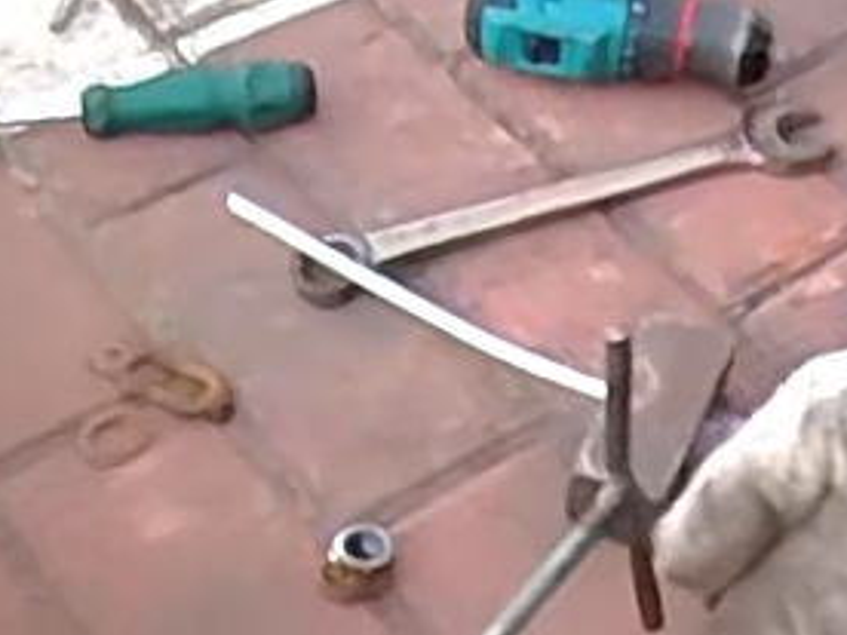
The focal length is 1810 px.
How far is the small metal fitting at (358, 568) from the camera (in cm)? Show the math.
Edges: (358, 522), (358, 602)
Physical size across the line of sight ≈ 2.9 cm
Apparent size = 602 − 522 = 80 px
Distance = focal length × physical size ÷ apparent size = 1810 × 2.9 ÷ 80 = 65.6 cm
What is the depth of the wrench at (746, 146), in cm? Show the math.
Edges: (290, 277), (818, 126)
Physical size across the line of sight ≈ 23.9 cm
Apparent size = √((818 − 290)² + (277 − 126)²) = 549 px
Distance = focal length × physical size ÷ apparent size = 1810 × 23.9 ÷ 549 = 78.8 cm
